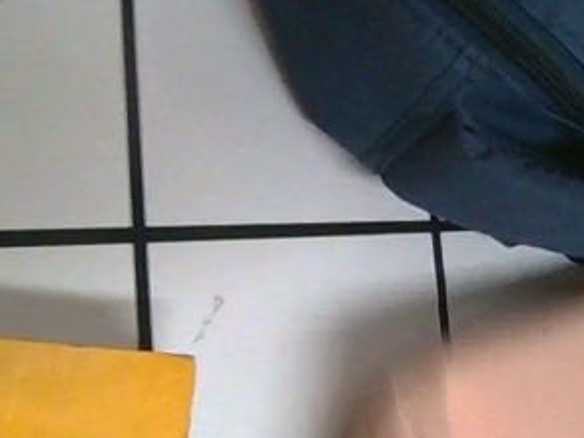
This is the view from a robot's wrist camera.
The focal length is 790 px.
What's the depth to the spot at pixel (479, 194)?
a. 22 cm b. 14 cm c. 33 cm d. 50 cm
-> a
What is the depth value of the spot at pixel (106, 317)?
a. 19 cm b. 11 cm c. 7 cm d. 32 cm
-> a
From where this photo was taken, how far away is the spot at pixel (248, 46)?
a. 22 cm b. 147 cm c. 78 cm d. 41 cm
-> a
